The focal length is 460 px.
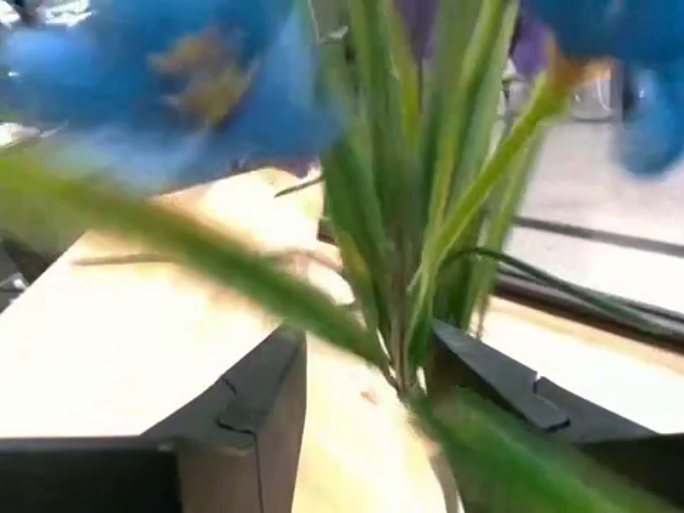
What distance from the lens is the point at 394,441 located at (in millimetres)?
301

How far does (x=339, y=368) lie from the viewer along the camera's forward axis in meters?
0.369

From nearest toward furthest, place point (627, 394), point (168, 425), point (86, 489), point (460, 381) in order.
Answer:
point (86, 489) < point (168, 425) < point (460, 381) < point (627, 394)

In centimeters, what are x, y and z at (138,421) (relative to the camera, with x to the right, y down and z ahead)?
(-7.5, 6.1, 16.8)

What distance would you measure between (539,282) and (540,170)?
213.4cm

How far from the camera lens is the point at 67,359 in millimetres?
213

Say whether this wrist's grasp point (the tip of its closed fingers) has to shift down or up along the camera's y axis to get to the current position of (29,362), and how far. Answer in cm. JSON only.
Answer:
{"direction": "down", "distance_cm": 3.4}

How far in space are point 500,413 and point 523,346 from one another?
0.290 metres

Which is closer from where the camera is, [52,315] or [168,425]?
[168,425]

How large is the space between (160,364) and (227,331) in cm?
3.1

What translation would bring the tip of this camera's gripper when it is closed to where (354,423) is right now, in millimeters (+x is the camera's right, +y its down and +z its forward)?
(1, 98, 211)

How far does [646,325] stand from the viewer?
30.7 centimetres

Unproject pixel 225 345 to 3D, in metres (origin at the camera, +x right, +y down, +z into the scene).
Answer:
(-0.049, 0.037, 0.192)

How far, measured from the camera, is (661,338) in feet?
0.999

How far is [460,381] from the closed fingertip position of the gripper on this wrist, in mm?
31

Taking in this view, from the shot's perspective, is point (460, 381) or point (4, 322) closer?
point (460, 381)

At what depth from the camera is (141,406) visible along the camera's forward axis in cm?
17.4

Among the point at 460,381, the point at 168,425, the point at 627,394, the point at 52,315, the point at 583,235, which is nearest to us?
the point at 168,425

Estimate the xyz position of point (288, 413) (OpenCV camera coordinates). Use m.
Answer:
(-0.009, 0.027, 0.079)

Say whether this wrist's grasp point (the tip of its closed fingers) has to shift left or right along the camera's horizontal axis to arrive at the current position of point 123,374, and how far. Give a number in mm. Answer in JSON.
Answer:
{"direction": "left", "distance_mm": 100}

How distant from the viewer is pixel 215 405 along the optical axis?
65mm

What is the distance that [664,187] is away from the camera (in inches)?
74.41

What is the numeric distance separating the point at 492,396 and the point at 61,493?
0.057m

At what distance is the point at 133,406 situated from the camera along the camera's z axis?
0.175m

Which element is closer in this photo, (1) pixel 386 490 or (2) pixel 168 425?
(2) pixel 168 425

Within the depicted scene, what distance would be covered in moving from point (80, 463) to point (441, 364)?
70mm

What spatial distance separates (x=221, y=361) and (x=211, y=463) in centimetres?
14.8
